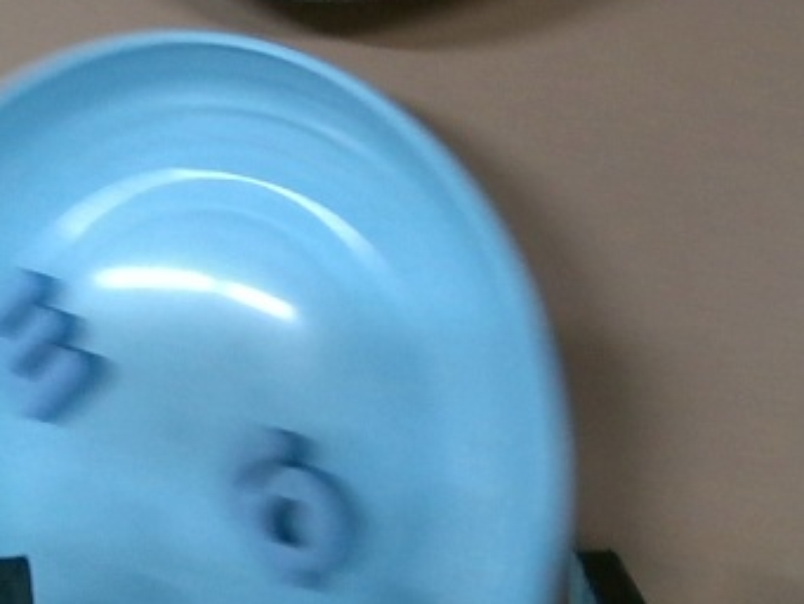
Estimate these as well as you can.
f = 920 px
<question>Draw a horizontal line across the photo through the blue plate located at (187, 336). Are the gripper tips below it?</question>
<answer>Yes.</answer>
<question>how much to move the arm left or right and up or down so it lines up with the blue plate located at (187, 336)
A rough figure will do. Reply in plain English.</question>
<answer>You'd go 0.03 m left and 0.03 m up.</answer>
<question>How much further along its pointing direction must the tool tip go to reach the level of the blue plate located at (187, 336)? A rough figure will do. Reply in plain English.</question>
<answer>About 0.07 m.</answer>
